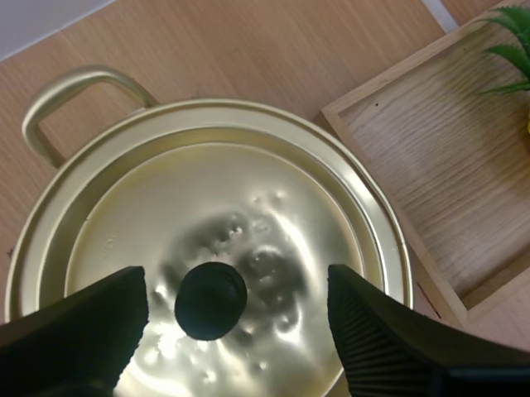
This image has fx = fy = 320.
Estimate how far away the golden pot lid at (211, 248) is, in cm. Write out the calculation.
Real size ≈ 16.7 cm
Edge pixels: (16, 248), (405, 248)
Size in pixels = 405 − 16 = 389 px
Distance = focal length × real size / size in pixels = 320 × 16.7 / 389 = 13.7 cm
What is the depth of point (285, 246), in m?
0.142
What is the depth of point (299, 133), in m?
0.145
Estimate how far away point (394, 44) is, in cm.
23.6
